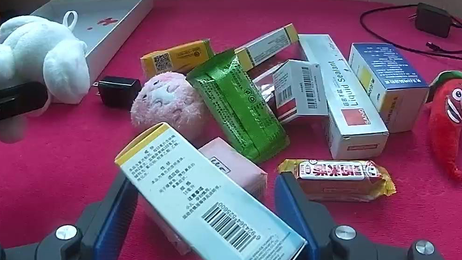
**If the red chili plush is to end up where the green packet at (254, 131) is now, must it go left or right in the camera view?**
left

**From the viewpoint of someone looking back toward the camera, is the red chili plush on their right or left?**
left

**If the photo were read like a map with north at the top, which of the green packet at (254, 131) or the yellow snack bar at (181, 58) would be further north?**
the yellow snack bar

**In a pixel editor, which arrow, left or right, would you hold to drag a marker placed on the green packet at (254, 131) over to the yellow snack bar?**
left

